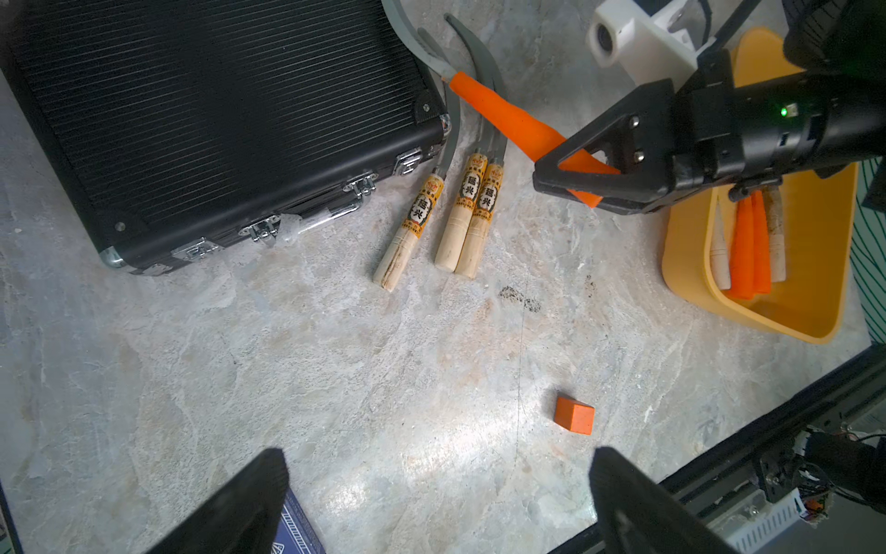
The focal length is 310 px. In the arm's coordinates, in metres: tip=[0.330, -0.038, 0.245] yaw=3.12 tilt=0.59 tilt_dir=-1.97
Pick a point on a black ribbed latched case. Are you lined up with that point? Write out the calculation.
Black ribbed latched case: pixel (216, 119)
Where the gripper would land: (382, 352)
Error right in the picture ≈ -0.136 m
Error up in the picture ≈ 0.181 m
Picture right, in the arm's axes = (cos(yaw), sin(yaw)) = (cos(3.12), sin(3.12)) = (-1.000, 0.022)
Picture up, in the arm's axes = (-sin(yaw), cos(yaw)) = (-0.022, -1.000)
Move = error right × picture right + error up × picture up = -0.136 × (-1.000, 0.022) + 0.181 × (-0.022, -1.000) = (0.132, -0.184) m
New position = tip + move = (0.330, -0.038) + (0.132, -0.184) = (0.462, -0.222) m
Length of the move = √(0.132² + (-0.184)²) = 0.226 m
Lined up (within 0.02 m)? 0.226 ≥ 0.02, so no
